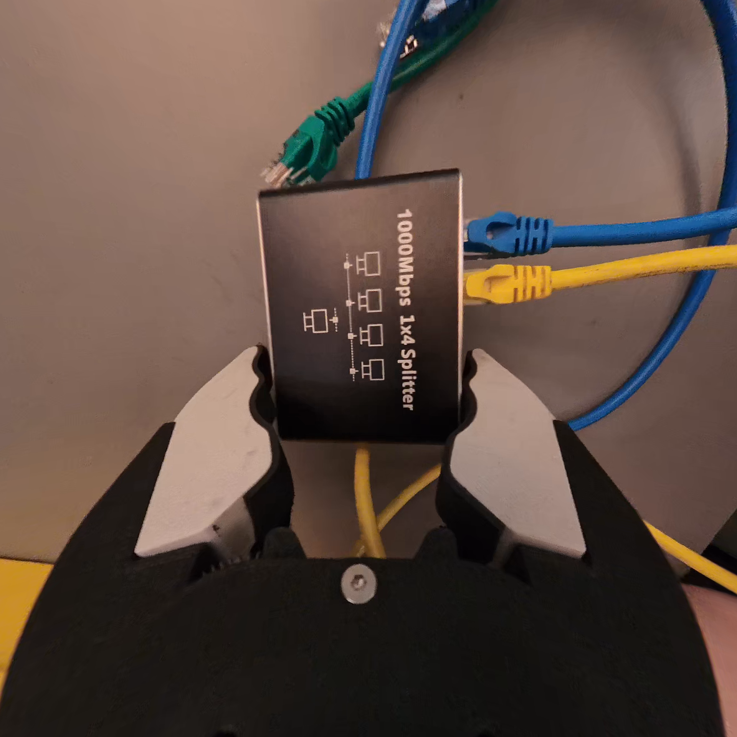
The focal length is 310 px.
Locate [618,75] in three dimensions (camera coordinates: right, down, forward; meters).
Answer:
(0.103, -0.120, 0.127)

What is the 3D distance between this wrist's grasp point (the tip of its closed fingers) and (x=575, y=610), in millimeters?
111

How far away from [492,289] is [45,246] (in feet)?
0.569

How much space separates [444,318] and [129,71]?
14.2 cm

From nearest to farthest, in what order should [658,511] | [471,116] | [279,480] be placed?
[279,480]
[471,116]
[658,511]

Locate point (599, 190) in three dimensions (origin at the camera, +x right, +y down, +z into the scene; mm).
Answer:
(106, -81, 141)

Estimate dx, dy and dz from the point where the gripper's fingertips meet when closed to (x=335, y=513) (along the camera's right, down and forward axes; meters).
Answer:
(-0.019, 0.096, 0.040)

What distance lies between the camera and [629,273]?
0.305 ft

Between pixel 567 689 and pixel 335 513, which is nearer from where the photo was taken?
pixel 567 689

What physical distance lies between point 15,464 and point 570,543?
232mm

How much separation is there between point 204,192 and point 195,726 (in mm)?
151

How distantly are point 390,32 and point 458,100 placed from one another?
0.119ft

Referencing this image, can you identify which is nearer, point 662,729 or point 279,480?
point 662,729

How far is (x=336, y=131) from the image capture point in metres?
0.112

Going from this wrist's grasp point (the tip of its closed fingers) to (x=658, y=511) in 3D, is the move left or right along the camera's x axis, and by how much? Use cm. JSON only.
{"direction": "right", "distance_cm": 20.1}

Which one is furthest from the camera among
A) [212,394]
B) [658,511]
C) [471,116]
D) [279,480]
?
[658,511]

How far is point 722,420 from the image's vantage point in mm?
193

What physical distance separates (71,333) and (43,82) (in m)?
0.091

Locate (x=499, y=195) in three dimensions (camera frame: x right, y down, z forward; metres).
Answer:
(0.058, -0.077, 0.137)

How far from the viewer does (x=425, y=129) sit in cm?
12.6

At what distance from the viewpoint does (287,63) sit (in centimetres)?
11.4

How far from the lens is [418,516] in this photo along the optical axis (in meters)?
0.192

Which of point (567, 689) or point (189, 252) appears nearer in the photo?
point (567, 689)

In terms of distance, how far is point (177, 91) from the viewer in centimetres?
11.3

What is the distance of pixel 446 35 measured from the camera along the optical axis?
0.113 metres

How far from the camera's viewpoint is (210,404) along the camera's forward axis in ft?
0.308

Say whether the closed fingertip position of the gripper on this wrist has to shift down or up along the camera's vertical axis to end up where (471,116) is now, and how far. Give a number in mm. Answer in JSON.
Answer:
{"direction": "up", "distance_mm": 94}
